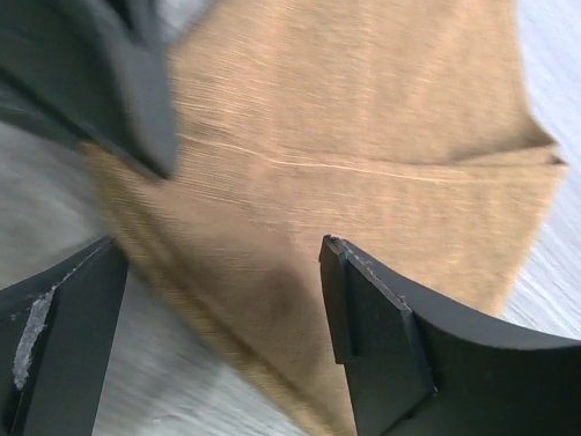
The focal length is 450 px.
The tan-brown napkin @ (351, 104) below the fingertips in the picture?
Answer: No.
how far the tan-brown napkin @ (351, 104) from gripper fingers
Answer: My estimate: 11.2 centimeters.
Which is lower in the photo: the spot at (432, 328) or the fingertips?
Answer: The spot at (432, 328) is lower in the photo.
